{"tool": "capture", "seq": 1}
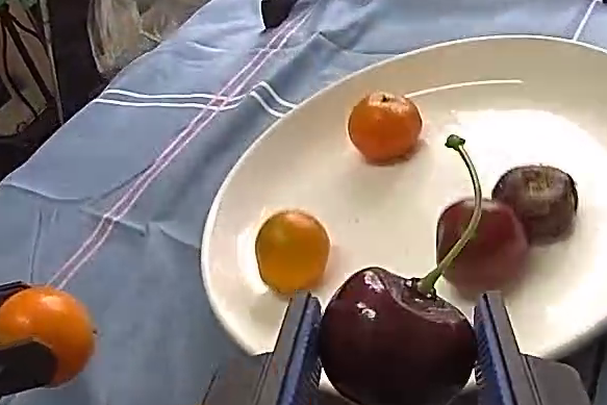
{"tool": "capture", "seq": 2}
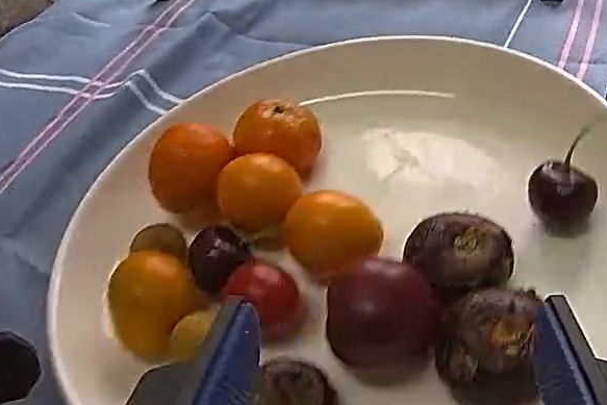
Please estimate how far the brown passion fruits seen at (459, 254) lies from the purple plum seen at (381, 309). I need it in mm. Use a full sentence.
The real-world distance between the brown passion fruits seen at (459, 254) and the purple plum seen at (381, 309) is approximately 42 millimetres.
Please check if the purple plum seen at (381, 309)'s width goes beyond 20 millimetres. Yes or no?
yes
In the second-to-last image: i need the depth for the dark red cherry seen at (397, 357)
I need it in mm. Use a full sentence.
Measured from the camera, the dark red cherry seen at (397, 357) is 111 millimetres away.
